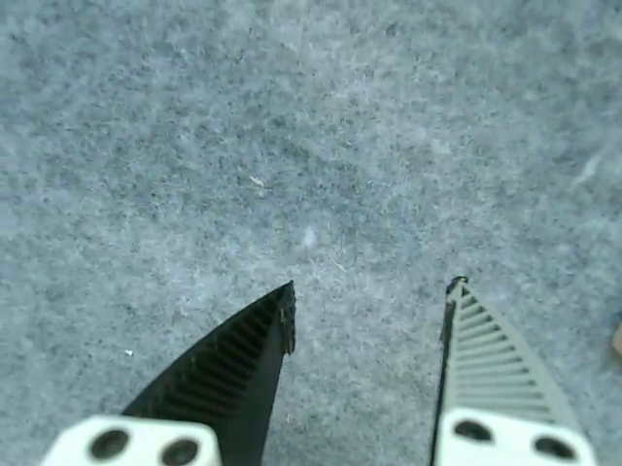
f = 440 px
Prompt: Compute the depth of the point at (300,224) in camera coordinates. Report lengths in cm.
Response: 13.9 centimeters

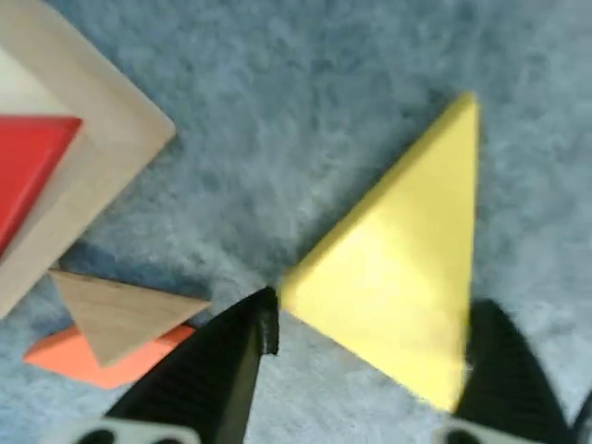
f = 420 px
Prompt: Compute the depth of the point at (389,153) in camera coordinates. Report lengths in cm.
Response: 8.6 centimeters

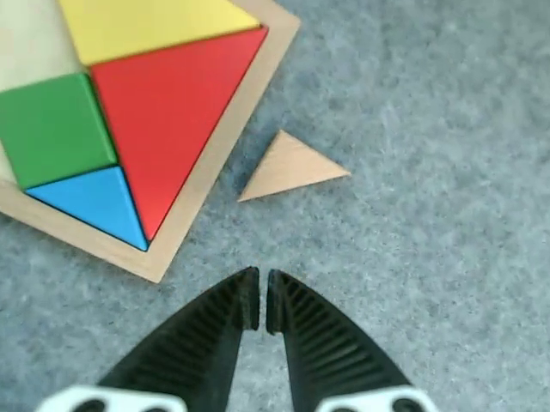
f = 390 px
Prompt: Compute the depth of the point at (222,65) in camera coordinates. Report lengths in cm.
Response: 15.0 centimeters

